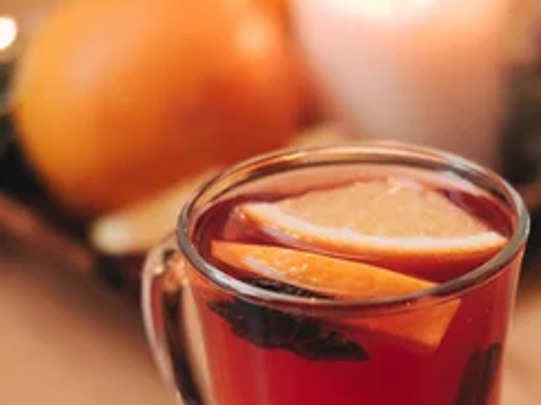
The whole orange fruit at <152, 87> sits 0.715 meters from the camera.
